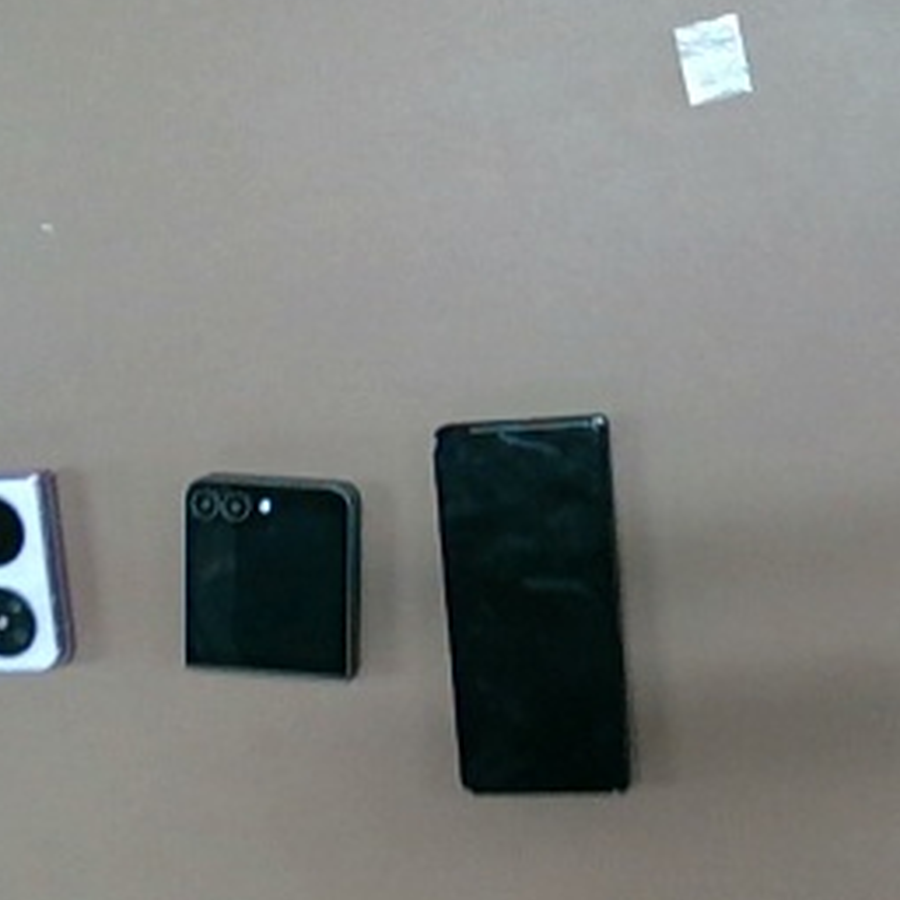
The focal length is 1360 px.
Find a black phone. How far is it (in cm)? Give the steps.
Pixel: (523, 485)
Endpoints: (520, 423), (545, 790)
Apparent size = √((545 − 520)² + (790 − 423)²) = 368 px
True size ≈ 15.4 cm
Distance from the camera = focal length × true size ÷ apparent size = 1360 × 15.4 ÷ 368 = 56.9 cm
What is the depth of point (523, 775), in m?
0.569
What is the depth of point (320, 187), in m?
0.544
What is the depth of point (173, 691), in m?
0.590
